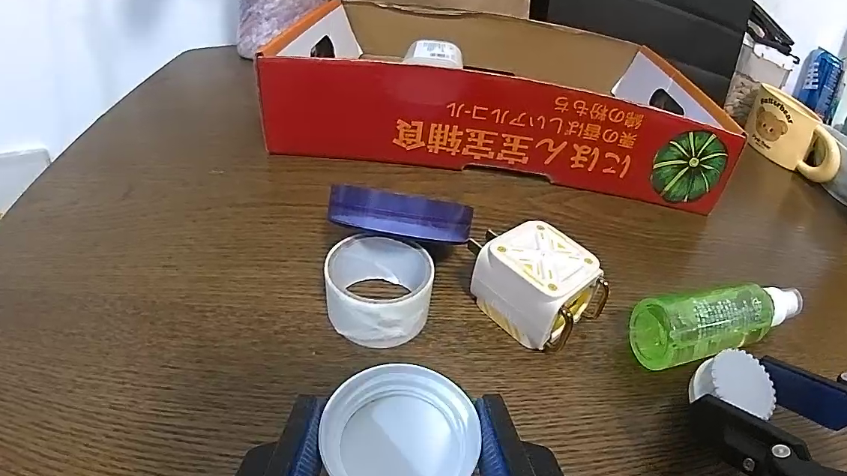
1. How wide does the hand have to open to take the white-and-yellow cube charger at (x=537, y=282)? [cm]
Approx. 5.1 centimetres
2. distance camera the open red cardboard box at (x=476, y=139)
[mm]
Approx. 268 millimetres
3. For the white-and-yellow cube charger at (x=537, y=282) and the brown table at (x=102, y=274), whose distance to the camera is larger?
The brown table
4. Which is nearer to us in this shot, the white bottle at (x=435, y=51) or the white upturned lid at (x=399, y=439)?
The white upturned lid
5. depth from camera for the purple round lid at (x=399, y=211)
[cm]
Approx. 18.8 centimetres
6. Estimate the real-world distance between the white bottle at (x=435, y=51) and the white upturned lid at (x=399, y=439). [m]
Approx. 0.253 metres
